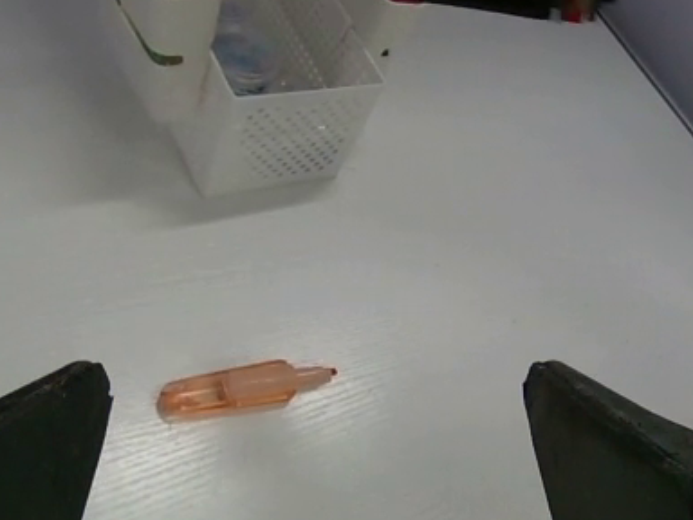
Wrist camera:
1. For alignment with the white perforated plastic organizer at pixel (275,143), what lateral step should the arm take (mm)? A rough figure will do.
40 millimeters to the left
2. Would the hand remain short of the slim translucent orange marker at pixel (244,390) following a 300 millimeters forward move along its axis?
No
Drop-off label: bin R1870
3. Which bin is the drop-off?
Bin R1870
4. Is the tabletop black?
No, it's white.
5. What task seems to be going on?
Picking up a marker
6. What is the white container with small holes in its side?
Basket
